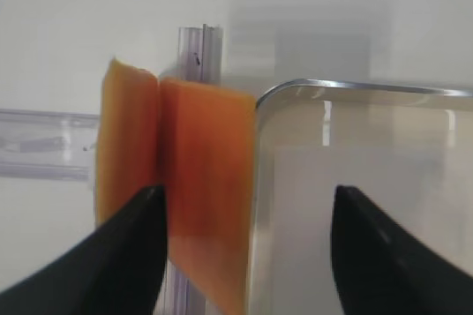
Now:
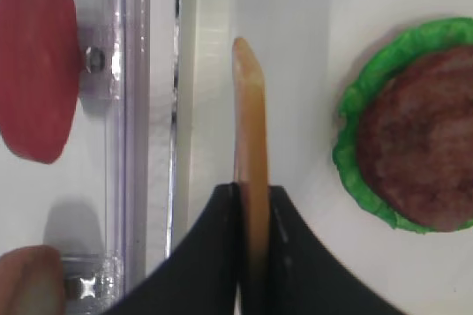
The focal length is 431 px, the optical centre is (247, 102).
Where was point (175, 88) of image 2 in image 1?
out of view
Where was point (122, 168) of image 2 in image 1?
out of view
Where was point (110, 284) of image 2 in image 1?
out of view
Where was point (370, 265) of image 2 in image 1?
out of view
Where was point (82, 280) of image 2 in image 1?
out of view
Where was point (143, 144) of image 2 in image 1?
out of view
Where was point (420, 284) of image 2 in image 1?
out of view
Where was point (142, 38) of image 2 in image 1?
out of view
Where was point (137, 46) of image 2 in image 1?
out of view
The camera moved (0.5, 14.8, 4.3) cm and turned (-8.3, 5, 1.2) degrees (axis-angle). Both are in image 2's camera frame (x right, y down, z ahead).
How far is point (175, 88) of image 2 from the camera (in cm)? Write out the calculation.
In image 1: out of view, so can't triangulate
Estimated depth ≈ 22.0 cm
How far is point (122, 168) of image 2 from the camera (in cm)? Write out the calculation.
In image 1: out of view, so can't triangulate
Estimated depth ≈ 22.9 cm
